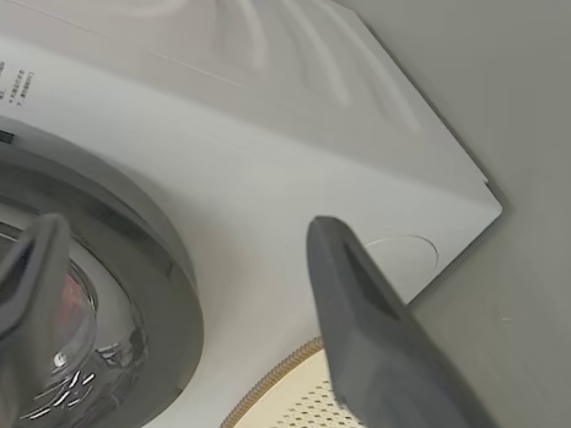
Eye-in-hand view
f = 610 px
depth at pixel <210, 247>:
55.8cm
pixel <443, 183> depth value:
59.2cm
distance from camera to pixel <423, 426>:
7.5cm
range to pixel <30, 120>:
42.5cm
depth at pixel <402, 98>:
72.9cm
